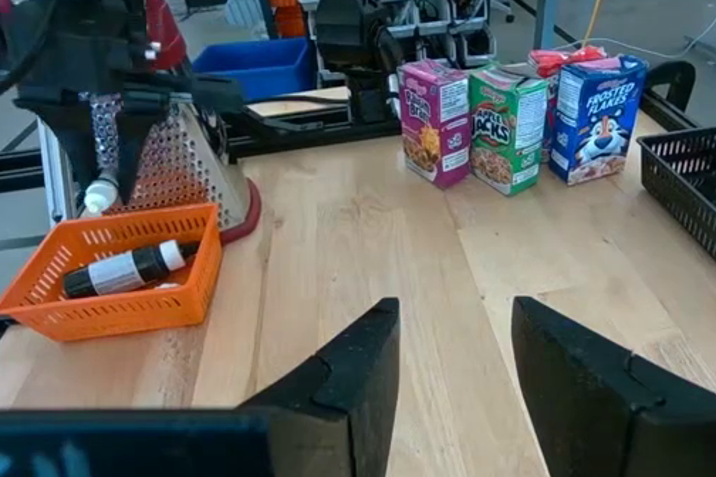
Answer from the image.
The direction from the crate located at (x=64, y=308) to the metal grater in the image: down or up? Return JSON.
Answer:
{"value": "up"}
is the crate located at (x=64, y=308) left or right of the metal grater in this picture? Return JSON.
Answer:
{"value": "left"}
